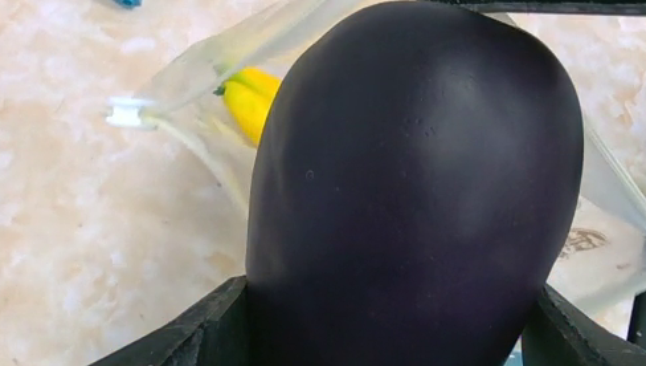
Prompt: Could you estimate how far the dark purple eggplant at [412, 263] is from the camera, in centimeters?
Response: 10.7 cm

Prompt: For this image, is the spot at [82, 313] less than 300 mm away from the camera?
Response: No

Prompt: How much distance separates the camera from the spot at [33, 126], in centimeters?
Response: 42.3 cm

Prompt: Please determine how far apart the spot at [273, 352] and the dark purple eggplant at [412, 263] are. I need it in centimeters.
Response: 4.1 cm

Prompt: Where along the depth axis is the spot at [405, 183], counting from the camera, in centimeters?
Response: 10.5 cm

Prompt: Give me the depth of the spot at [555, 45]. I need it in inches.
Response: 18.9 in

